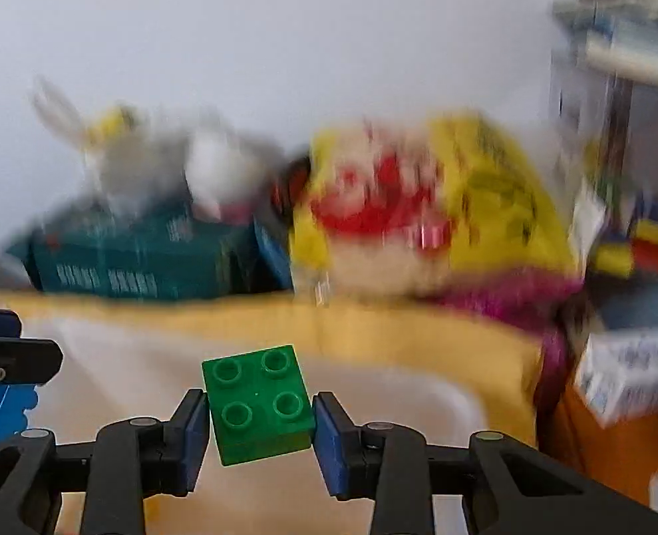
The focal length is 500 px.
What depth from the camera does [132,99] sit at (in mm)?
603

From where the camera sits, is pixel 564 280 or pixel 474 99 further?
pixel 474 99

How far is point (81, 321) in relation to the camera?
27.2cm

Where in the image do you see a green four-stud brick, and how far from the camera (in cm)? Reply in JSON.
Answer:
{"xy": [256, 406], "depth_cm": 12.7}

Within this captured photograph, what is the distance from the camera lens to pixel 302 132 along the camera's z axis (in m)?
0.60

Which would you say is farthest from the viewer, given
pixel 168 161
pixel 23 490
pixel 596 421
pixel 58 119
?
pixel 168 161

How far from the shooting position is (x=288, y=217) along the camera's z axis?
1.649 feet

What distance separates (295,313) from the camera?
435 mm

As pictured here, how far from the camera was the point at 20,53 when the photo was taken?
0.58 m

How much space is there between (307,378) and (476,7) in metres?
0.47

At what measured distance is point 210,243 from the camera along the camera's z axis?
1.617ft

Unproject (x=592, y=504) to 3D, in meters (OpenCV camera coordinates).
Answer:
(0.041, 0.034, 0.061)

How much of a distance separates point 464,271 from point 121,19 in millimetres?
522

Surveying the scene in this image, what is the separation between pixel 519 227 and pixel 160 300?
1.186 feet

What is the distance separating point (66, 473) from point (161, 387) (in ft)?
0.67

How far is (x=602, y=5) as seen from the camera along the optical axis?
11.54 inches

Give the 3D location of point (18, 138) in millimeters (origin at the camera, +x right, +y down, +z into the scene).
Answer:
(-473, -208, 644)

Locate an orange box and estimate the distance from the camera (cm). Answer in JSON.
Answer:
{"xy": [619, 459], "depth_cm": 25.8}

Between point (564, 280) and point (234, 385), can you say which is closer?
point (234, 385)
